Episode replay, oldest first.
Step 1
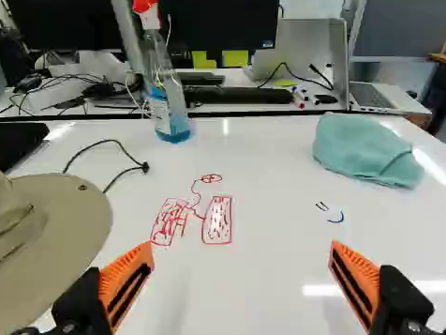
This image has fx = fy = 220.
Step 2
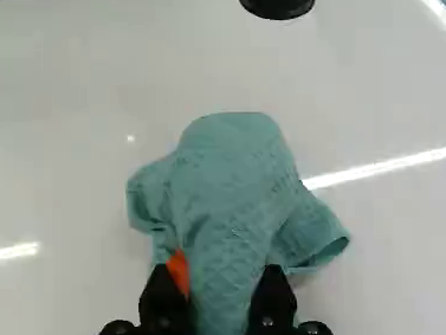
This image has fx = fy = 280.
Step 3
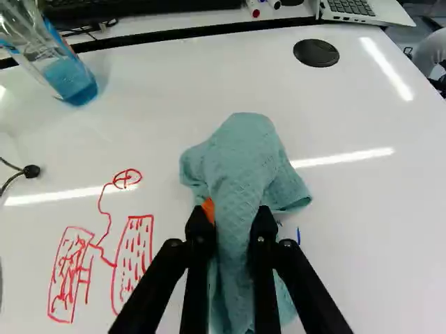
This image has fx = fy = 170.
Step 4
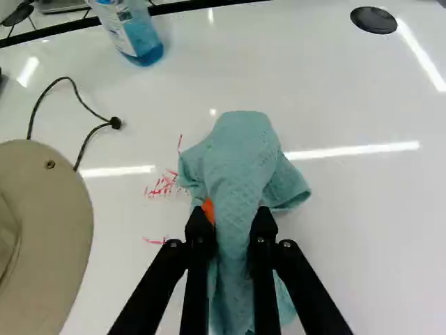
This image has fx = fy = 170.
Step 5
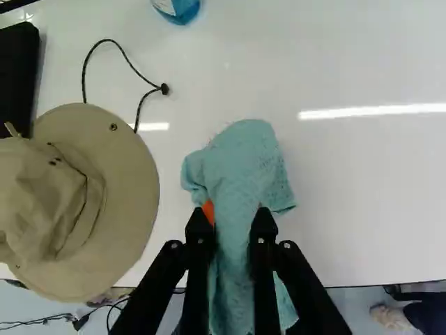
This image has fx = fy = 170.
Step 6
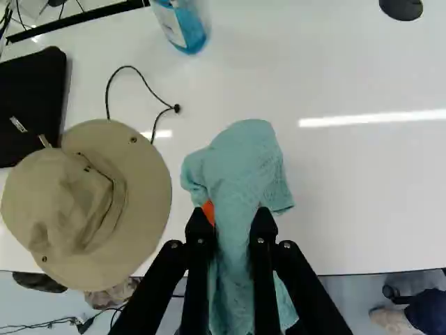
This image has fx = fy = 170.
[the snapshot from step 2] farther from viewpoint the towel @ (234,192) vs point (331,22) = Point (331,22)
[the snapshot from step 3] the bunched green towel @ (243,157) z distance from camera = 132 millimetres
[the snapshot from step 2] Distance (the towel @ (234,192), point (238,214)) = 11 millimetres
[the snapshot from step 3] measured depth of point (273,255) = 115 millimetres
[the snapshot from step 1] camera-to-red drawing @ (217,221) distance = 324 millimetres
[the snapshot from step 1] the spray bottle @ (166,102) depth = 497 millimetres
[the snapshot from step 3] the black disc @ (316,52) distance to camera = 325 millimetres
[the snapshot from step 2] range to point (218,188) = 130 millimetres
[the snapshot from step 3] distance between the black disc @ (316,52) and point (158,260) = 425 millimetres
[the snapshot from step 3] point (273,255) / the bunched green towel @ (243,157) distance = 74 millimetres
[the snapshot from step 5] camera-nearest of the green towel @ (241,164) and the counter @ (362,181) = The green towel
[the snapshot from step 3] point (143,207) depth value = 208 millimetres
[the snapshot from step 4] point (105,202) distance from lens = 218 millimetres
